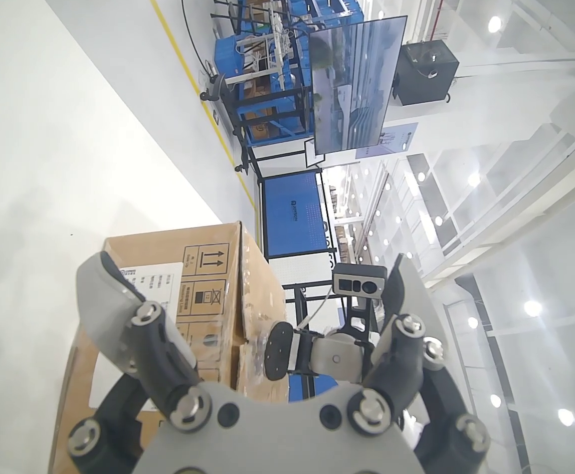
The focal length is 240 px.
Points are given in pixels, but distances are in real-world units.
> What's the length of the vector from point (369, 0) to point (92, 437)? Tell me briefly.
Approximately 5.98 meters.
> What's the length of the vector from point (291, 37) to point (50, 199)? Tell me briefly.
Approximately 3.82 meters.
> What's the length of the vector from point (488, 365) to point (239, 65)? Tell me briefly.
Approximately 6.68 meters.
